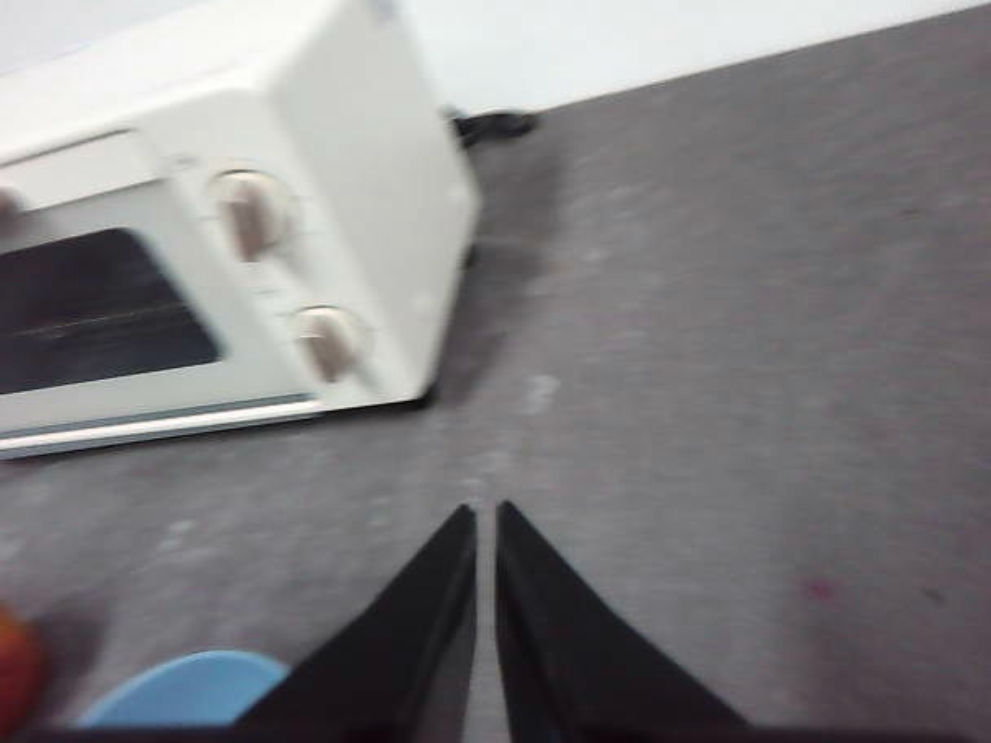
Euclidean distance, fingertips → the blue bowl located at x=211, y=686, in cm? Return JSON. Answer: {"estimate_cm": 20.7}
